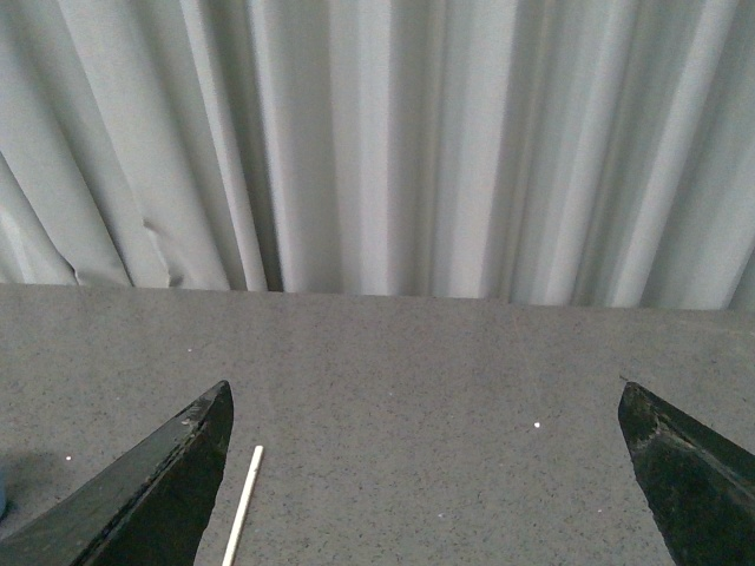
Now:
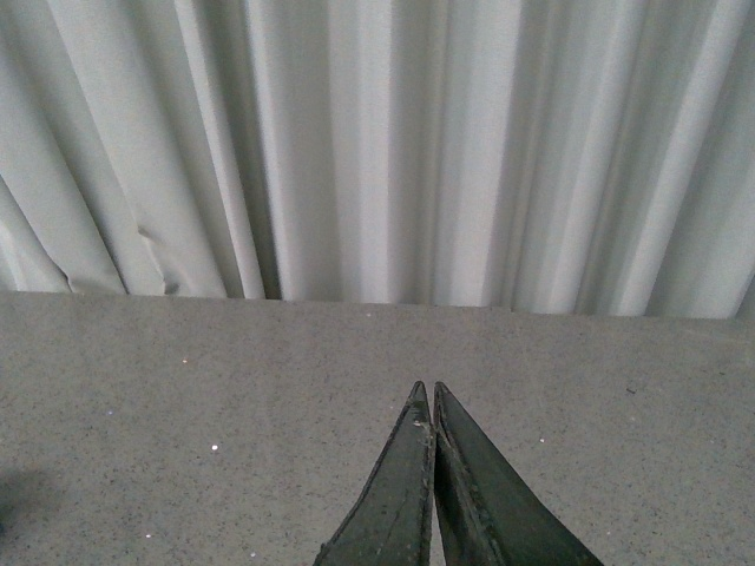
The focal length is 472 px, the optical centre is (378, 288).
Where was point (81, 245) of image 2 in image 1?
[88, 238]
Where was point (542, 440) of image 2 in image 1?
[536, 424]
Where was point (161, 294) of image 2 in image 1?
[165, 286]
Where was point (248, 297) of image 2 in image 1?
[251, 289]
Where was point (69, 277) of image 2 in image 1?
[75, 270]
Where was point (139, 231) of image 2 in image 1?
[144, 225]
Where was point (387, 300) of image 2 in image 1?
[387, 291]
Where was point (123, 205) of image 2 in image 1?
[129, 199]
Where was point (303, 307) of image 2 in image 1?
[305, 298]
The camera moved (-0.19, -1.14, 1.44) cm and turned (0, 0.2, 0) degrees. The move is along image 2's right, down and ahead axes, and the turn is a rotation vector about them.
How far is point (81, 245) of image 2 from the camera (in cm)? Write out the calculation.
Same point in image 1: (88, 238)
Lens distortion: small
Corrected for the turn = (88, 238) rotated by (0, -0.2, 0) degrees = (86, 238)
Parallax in y = 238 − 245 = -7 px, too small to triangulate
Depth ≈ 65.3 cm
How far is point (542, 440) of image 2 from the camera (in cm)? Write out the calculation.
Same point in image 1: (536, 424)
Lens distortion: small
Corrected for the turn = (536, 424) rotated by (0, -0.2, 0) degrees = (534, 424)
Parallax in y = 424 − 440 = -16 px
Pixels from centre = 424 − 288 = 136 px
Depth = (focal length × move down − pixels from centre × move ahead) / parallax = (472 × (-1.14) − 136 × 1.44) / (-16) = (-538.08 − 195.84) / (-16) = -733.92 / (-16) = 45.9 cm
